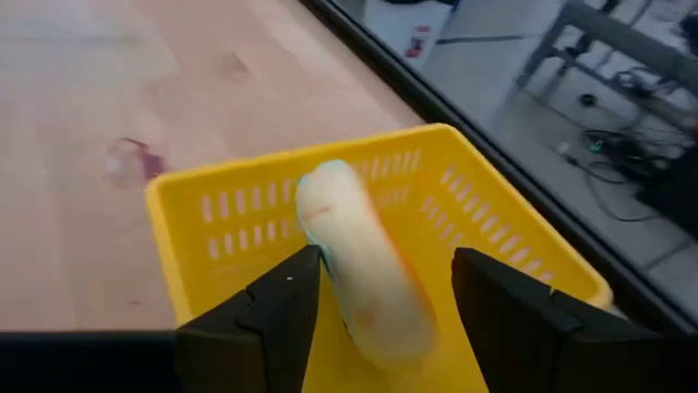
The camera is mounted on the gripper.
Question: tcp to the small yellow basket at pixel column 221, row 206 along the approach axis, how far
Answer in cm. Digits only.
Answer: 4.1

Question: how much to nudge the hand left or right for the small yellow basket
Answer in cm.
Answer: left by 6.5

